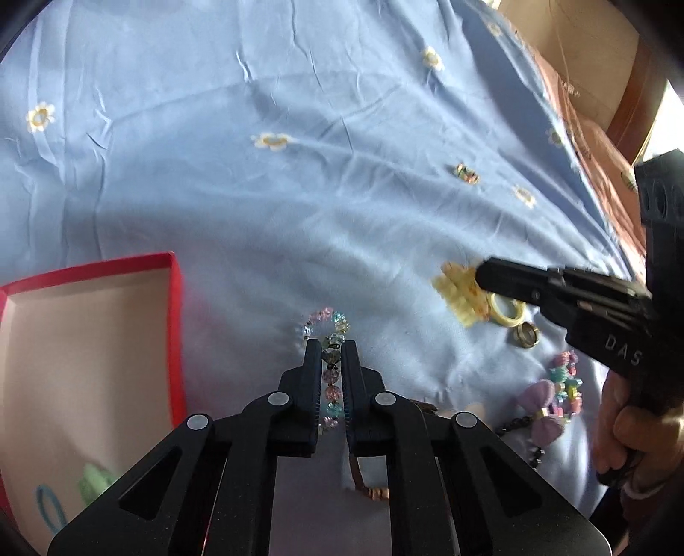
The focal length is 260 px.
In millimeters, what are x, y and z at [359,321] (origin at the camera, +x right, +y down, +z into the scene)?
(18, 25, 160)

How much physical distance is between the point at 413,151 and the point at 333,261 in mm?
197

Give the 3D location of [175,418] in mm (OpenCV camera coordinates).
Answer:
(-74, 65, 97)

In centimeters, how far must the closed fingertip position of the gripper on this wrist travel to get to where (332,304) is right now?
3.9

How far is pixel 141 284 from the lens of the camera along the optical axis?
149mm

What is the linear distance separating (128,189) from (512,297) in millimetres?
317

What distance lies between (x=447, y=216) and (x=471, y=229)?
2.5cm

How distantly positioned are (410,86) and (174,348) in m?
0.441

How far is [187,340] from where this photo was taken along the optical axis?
0.143 metres

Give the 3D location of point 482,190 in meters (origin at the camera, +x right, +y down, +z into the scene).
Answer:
(0.178, -0.105, 0.257)

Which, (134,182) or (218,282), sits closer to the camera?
(218,282)

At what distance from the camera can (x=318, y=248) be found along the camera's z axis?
17.9 centimetres

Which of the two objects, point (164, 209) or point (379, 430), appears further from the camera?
point (164, 209)

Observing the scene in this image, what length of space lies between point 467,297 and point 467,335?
33 millimetres

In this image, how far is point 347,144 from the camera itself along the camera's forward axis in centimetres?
25.8

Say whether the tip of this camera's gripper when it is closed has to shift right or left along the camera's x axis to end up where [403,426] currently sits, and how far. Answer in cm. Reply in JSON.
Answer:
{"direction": "right", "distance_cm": 2.2}

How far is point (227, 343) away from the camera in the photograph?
146mm

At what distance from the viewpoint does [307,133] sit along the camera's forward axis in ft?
0.857

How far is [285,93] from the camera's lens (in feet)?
0.856

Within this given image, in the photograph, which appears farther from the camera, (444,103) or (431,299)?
(444,103)

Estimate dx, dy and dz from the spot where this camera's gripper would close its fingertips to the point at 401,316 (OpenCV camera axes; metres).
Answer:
(0.047, -0.012, 0.034)

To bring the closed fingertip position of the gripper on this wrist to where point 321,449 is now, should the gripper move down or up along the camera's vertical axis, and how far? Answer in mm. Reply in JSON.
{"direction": "down", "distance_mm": 54}

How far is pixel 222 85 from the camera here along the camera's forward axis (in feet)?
0.783

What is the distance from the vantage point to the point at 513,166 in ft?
1.172

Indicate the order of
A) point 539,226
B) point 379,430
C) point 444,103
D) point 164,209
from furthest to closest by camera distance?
point 444,103 → point 539,226 → point 164,209 → point 379,430

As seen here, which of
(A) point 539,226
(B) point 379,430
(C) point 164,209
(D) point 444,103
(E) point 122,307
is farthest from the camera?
(D) point 444,103
